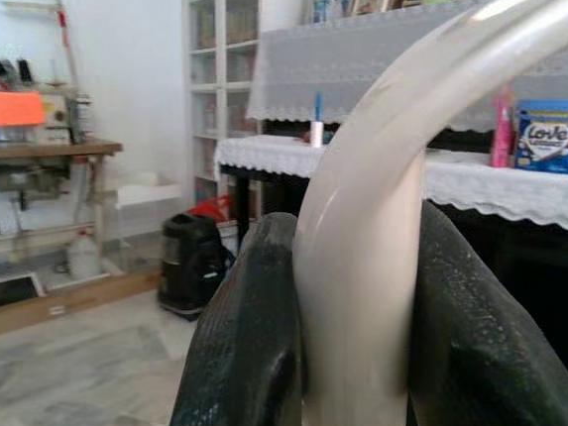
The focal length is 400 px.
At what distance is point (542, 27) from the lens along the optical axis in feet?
0.214

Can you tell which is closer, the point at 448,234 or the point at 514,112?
the point at 448,234

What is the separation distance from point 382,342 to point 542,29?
58mm

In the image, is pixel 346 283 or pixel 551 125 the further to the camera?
pixel 551 125

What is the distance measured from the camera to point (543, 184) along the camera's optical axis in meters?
0.924

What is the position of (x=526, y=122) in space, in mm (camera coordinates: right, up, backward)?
(603, 225, -980)

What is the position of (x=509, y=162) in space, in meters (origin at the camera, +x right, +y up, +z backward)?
(0.595, 0.133, -1.043)

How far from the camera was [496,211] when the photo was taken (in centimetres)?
99.1

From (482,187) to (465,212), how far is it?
0.255 feet

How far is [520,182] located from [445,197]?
18.0cm

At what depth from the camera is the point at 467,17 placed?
2.69 inches

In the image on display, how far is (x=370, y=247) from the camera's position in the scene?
60 millimetres

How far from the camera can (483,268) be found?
6.5 cm

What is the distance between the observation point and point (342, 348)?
0.220 feet

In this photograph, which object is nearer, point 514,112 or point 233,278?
point 233,278

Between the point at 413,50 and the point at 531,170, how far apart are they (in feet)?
3.653

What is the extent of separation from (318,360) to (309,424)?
1.7 cm

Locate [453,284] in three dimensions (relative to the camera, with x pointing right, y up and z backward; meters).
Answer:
(0.027, -0.011, -0.062)

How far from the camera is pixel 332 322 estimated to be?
0.065m

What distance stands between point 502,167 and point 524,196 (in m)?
0.118

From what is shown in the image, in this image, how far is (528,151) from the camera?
0.995 metres
